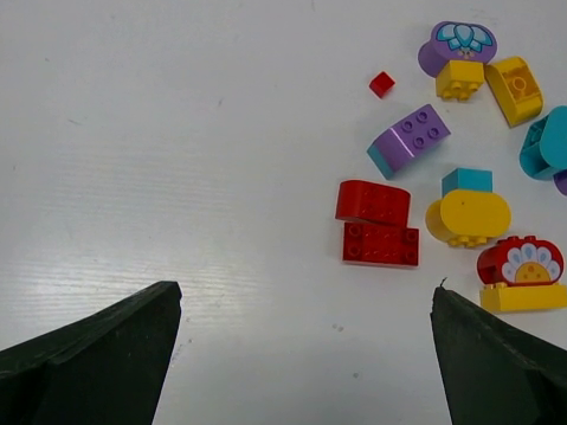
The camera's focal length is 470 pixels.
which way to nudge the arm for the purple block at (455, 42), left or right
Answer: right
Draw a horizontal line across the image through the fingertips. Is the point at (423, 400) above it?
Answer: no
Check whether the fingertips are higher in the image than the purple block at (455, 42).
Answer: no
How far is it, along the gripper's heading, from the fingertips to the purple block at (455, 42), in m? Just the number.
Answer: 0.315
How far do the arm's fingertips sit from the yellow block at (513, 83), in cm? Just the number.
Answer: 36.5
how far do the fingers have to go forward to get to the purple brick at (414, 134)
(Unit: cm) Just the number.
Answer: 22.5
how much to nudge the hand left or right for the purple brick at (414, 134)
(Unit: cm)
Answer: right: 7.9
